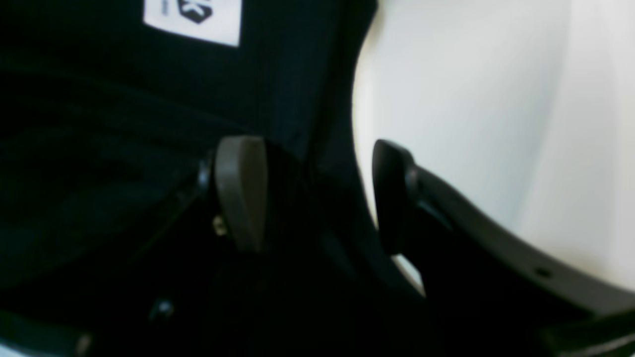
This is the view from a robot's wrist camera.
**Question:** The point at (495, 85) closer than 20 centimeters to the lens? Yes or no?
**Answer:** yes

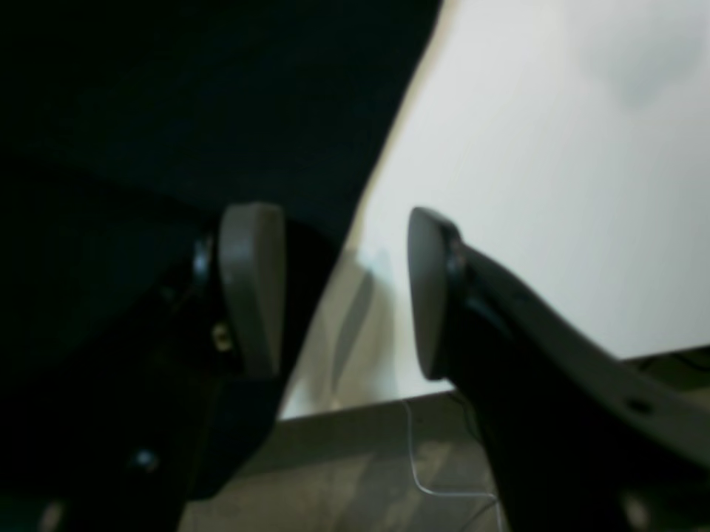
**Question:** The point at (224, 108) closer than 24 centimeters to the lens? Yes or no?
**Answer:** yes

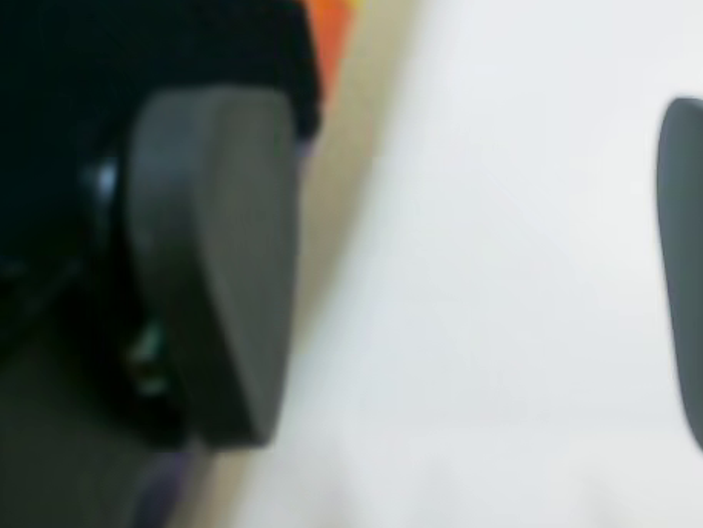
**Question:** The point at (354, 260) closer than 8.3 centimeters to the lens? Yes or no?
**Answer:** no

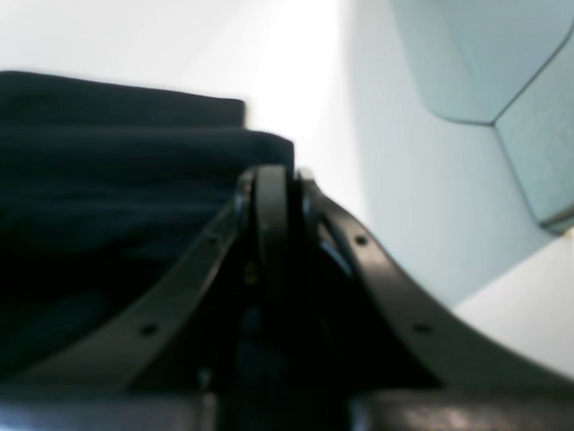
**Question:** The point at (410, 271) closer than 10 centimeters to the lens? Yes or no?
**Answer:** no

